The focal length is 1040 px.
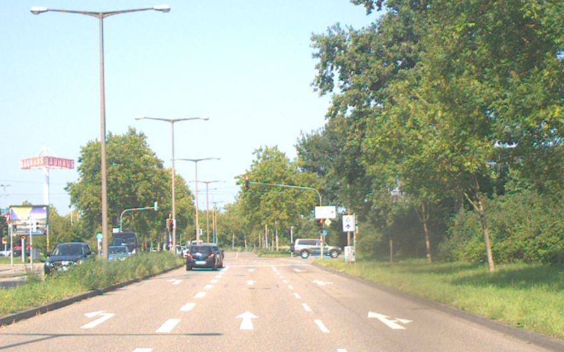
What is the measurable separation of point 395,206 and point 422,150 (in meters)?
24.2

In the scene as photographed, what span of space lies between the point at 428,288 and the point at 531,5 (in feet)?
30.1

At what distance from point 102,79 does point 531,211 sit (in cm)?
1980

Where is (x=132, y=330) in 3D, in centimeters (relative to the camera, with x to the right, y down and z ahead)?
(-267, 264, 1861)

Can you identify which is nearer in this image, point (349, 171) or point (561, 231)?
point (561, 231)

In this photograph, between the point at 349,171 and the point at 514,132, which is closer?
the point at 514,132

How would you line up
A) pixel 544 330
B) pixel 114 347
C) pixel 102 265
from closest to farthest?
pixel 114 347 < pixel 544 330 < pixel 102 265

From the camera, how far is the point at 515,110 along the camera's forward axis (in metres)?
22.3

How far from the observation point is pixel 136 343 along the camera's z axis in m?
16.1

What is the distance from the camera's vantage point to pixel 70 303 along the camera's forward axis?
85.4 feet

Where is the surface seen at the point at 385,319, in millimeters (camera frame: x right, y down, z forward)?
(2133, 2813, 21354)

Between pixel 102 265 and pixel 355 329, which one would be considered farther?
pixel 102 265

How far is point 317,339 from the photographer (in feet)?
55.8

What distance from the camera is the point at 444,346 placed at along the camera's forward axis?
50.9 ft

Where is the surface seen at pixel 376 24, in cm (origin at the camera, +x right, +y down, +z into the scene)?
(541, -826, 6065)

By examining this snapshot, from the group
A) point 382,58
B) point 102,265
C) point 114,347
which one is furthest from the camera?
point 382,58

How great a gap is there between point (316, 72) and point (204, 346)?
1815 inches

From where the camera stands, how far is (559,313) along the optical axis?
17.8 meters

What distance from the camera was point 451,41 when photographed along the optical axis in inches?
946

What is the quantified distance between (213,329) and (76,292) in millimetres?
10435

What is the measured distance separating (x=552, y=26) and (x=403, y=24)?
1430 inches

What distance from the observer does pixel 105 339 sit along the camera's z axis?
16.7 meters

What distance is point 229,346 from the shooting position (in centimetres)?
1580
